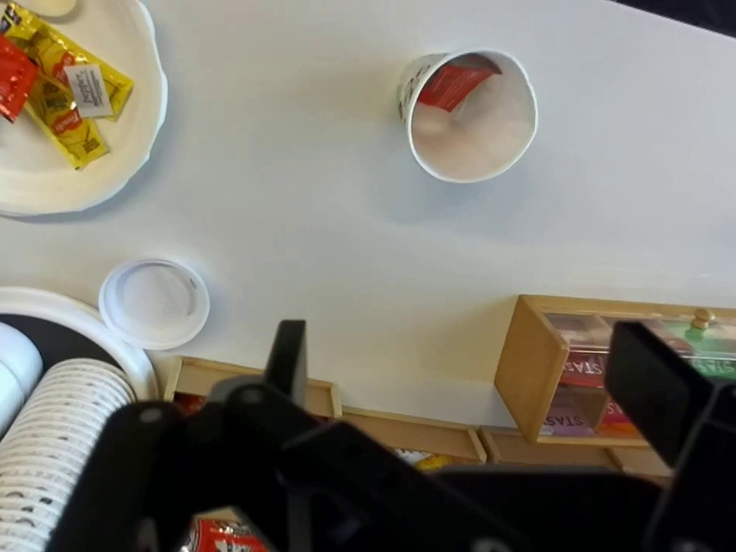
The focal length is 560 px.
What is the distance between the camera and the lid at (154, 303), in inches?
20.0in, roughly.

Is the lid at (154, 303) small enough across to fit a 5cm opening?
No

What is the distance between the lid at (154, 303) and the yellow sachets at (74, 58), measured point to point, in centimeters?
The distance is about 20.8cm.

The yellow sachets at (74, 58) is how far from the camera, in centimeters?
That's 41.4cm.

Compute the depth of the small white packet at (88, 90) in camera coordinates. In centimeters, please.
Maybe 42.5cm.

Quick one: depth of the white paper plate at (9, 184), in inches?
The white paper plate at (9, 184) sits about 17.6in away.

